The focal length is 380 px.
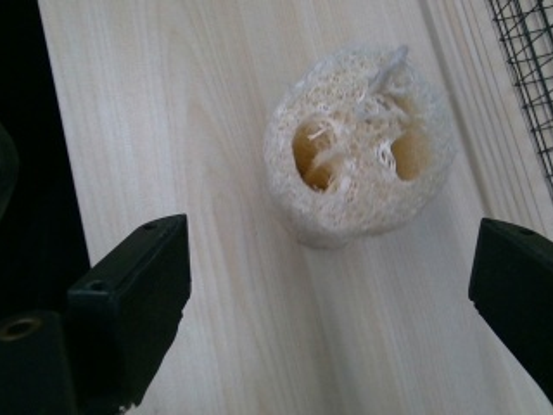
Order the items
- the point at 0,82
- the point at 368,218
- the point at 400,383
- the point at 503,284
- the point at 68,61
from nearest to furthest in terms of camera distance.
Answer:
the point at 503,284 → the point at 368,218 → the point at 400,383 → the point at 68,61 → the point at 0,82

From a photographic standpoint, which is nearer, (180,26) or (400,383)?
(400,383)

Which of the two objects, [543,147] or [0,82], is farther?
[0,82]

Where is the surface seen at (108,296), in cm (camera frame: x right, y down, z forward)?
(-2.8, 1.5, 6.4)

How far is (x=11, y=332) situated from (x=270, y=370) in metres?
0.143

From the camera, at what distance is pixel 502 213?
0.193m

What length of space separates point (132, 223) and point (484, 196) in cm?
18.5

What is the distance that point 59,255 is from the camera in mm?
286

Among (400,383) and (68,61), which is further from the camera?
(68,61)

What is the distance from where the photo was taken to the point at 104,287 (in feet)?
0.217

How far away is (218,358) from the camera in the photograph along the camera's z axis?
7.37 inches

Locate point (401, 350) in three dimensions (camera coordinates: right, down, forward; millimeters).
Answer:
(64, 72, 187)

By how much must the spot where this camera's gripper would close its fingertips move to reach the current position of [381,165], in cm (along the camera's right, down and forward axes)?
(2.1, -2.3, 1.2)

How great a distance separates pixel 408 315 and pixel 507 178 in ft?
0.297

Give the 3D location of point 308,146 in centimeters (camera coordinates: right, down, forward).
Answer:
(1.1, -2.1, 13.0)

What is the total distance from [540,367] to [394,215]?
0.062 metres

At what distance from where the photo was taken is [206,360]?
187 mm

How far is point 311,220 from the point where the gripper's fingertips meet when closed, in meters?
0.016

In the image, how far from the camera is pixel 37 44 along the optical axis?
31.2cm

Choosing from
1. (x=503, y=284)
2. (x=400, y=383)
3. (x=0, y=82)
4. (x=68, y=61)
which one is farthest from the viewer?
(x=0, y=82)

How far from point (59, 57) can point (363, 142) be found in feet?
0.581

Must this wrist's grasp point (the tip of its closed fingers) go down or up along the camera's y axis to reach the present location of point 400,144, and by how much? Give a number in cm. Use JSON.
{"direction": "up", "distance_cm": 3.0}

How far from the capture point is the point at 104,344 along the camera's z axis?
0.066 m

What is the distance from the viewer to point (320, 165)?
0.128 meters

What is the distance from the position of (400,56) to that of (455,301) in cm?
13.1

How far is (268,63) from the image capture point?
0.670 ft

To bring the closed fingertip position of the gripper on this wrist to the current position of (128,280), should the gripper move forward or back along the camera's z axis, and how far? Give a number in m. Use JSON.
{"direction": "back", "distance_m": 0.043}
